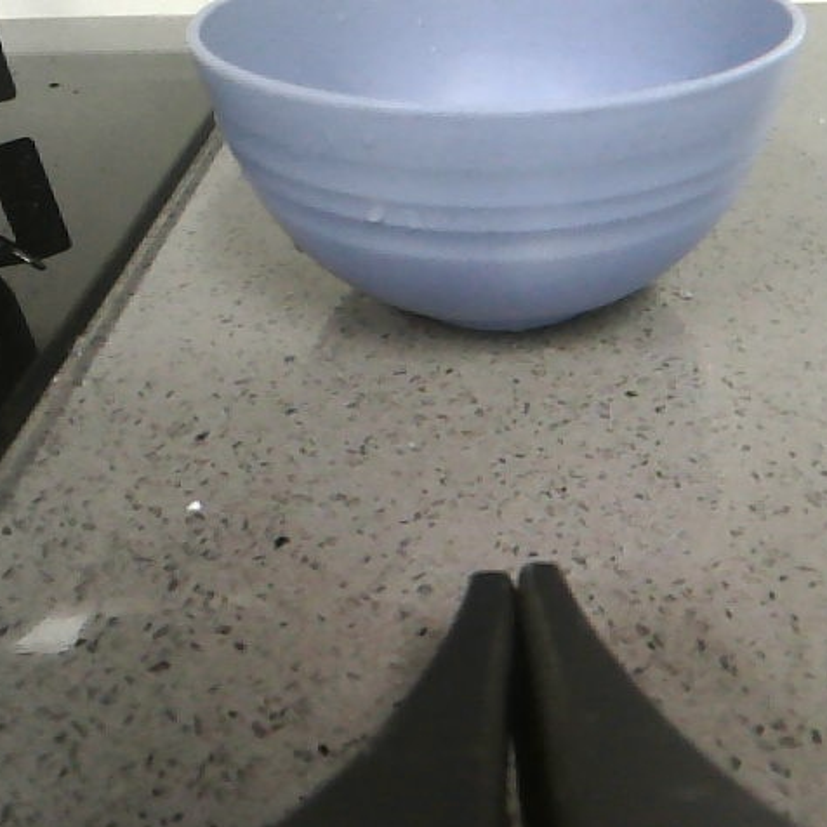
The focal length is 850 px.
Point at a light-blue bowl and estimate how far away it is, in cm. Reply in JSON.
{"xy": [497, 157], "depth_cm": 16.8}
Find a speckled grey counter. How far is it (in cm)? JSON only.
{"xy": [483, 450], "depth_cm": 19.3}
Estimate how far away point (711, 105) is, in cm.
17.0
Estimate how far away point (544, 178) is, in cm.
17.1
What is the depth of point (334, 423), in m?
0.201
